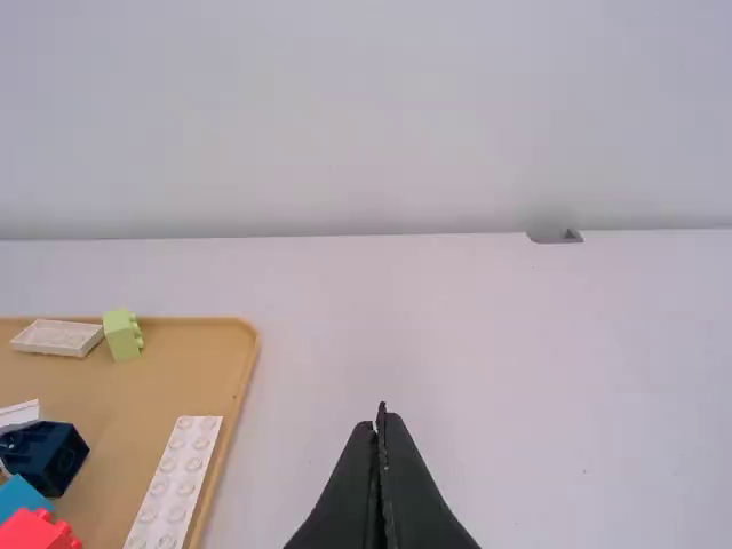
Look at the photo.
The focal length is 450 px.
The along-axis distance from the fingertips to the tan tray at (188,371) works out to 22 cm.
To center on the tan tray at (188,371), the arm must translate left.
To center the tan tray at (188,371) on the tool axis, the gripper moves 15 cm to the left and 15 cm down.
